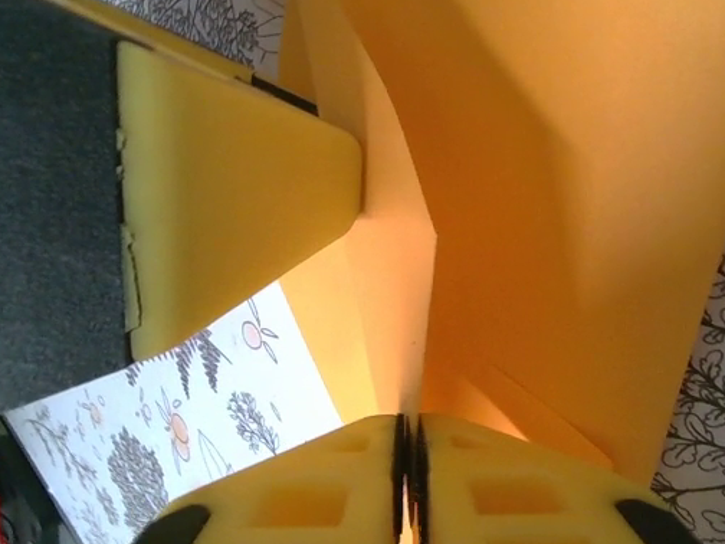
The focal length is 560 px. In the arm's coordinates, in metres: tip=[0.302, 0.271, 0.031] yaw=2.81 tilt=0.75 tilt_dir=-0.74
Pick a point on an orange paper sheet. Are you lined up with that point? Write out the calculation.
Orange paper sheet: pixel (573, 42)
Spot straight below the gripper: (460, 406)
Offset right in the picture: about 0.021 m
Offset up in the picture: about 0.062 m
Picture right, in the arm's axes = (cos(yaw), sin(yaw)) = (cos(2.81), sin(2.81)) = (-0.946, 0.326)
Picture up, in the arm's axes = (-sin(yaw), cos(yaw)) = (-0.326, -0.946)
Move = offset right * picture right + offset up * picture up = 0.021 * (-0.946, 0.326) + 0.062 * (-0.326, -0.946) = (-0.040, -0.052) m
Goal = tip + move = (0.302, 0.271) + (-0.040, -0.052) = (0.262, 0.219) m
Length of the move = sqrt((-0.040)^2 + (-0.052)^2) = 0.066 m
Lined up (within 0.02 m)? 0.066 >= 0.02, so no
